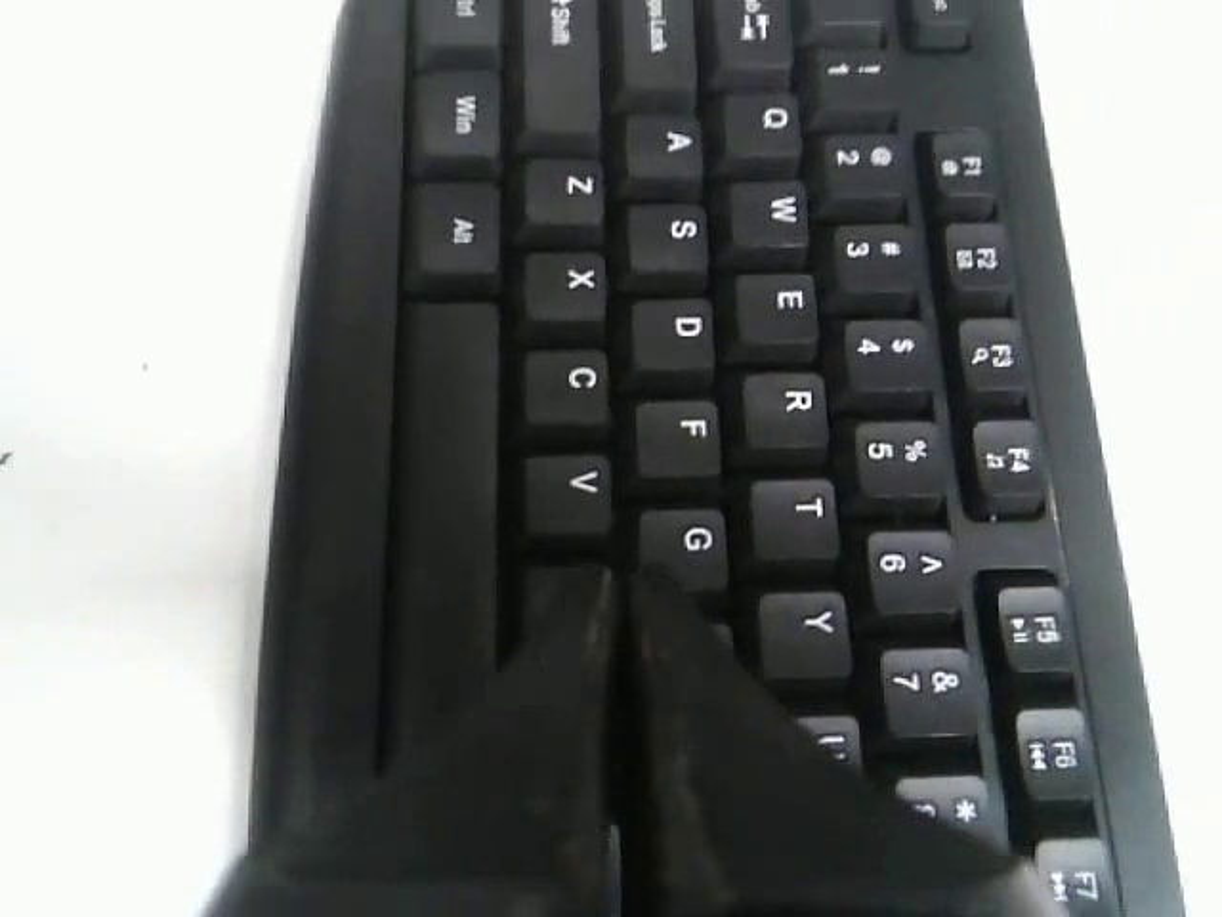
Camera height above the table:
17.6 centimeters.
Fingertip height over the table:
5.2 centimeters.
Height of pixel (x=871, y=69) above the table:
2.0 centimeters.
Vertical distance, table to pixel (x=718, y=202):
1.8 centimeters.
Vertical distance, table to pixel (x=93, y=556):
0.0 centimeters.
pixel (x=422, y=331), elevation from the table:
1.7 centimeters.
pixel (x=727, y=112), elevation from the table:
2.0 centimeters.
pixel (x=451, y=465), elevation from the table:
1.8 centimeters.
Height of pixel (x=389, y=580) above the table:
1.5 centimeters.
